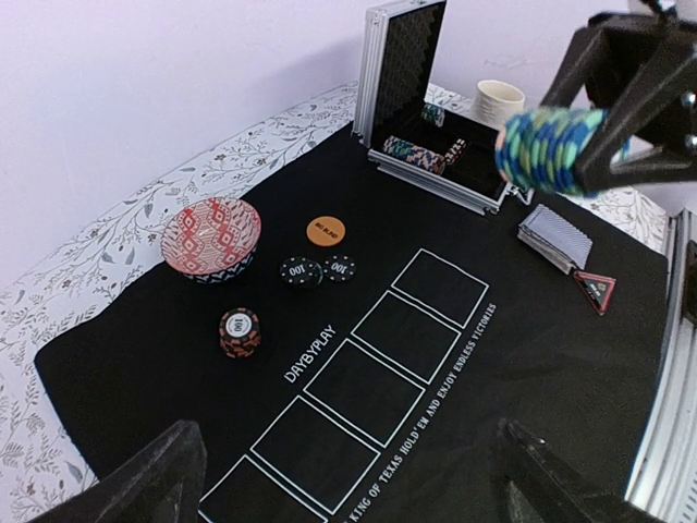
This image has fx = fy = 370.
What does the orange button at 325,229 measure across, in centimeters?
Close to 5 centimeters.

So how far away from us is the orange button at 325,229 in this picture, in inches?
Around 18 inches.

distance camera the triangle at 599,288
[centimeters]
Roughly 41 centimeters.

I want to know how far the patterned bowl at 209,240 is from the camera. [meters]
The depth is 0.44 meters.

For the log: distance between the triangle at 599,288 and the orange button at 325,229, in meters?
~0.37 meters

